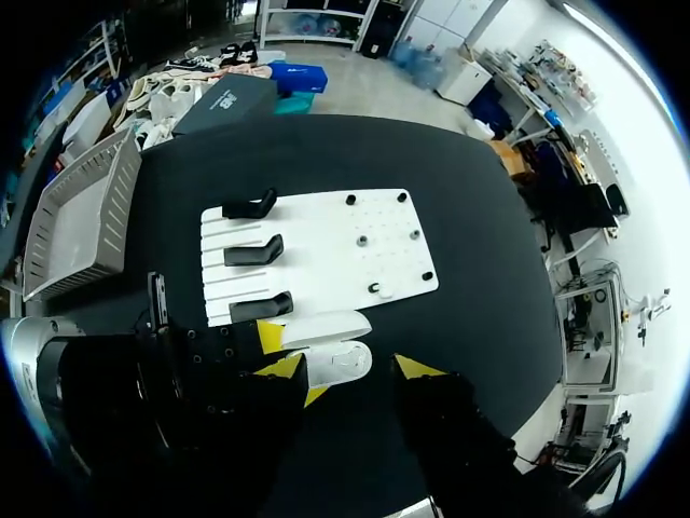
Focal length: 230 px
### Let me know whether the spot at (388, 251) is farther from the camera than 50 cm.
no

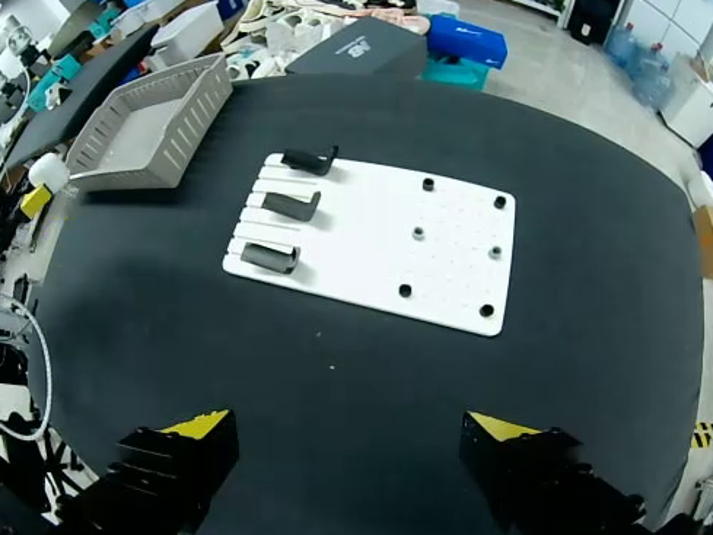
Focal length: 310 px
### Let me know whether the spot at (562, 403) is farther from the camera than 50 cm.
no

